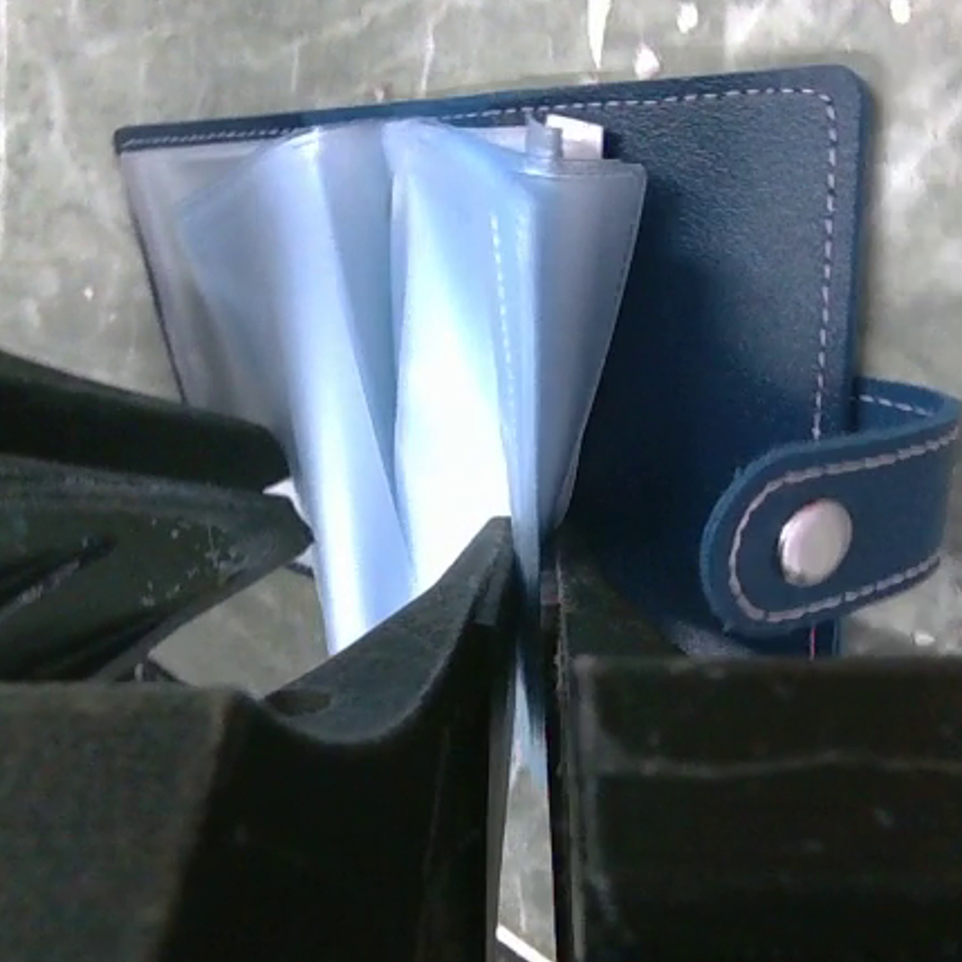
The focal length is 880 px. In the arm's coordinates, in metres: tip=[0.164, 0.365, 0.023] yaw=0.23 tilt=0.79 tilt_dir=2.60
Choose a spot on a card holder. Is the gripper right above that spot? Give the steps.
Card holder: at (732, 283)
Going straight down, the gripper lands at: (590, 508)
Error right in the image ~ 0.027 m
Error up in the image ~ 0.044 m
Image right, in the arm's axes = (cos(yaw), sin(yaw)) = (cos(0.23), sin(0.23)) = (0.974, 0.228)
Image up, in the arm's axes = (-sin(yaw), cos(yaw)) = (-0.228, 0.974)
Move = error right * image right + error up * image up = 0.027 * (0.974, 0.228) + 0.044 * (-0.228, 0.974) = (0.016, 0.049) m
Target = tip + move = (0.164, 0.365) + (0.016, 0.049) = (0.180, 0.414) m
Distance to move = sqrt(0.016**2 + 0.049**2) = 0.052 m
Lined up (within 0.02 m)? 0.052 >= 0.02, so no
